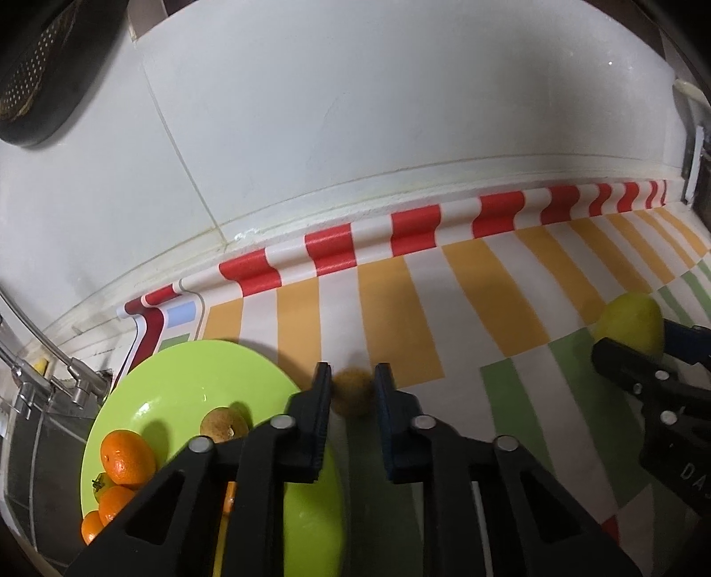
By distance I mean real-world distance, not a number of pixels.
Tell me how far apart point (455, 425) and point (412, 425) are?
0.198 ft

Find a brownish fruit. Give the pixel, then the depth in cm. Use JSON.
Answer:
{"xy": [222, 426], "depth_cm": 11.9}

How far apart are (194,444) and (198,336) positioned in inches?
6.93

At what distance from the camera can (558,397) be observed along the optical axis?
4.36 inches

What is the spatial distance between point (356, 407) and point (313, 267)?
13.0cm

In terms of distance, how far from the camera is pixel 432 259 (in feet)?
0.673

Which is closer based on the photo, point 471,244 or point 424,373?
point 424,373

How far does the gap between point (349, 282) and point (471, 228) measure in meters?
0.111

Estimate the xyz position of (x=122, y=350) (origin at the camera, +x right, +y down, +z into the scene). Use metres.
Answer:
(-0.270, 0.058, 0.233)

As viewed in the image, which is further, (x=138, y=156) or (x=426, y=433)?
(x=138, y=156)

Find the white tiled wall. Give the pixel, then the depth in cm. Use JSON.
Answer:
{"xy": [356, 133], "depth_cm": 16.7}

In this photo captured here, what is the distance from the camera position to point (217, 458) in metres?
0.063

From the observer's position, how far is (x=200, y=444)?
63mm

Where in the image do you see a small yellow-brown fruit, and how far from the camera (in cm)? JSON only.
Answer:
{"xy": [353, 400], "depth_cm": 11.9}

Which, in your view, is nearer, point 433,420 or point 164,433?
point 433,420

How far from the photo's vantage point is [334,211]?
0.205 metres

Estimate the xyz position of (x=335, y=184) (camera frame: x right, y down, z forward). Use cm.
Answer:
(-1.3, -9.0, 19.6)

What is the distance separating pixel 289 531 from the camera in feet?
0.290

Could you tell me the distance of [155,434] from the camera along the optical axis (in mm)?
141

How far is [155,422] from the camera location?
0.485ft

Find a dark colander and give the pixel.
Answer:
(40, 76)

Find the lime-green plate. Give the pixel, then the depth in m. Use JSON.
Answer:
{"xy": [178, 377], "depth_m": 0.165}
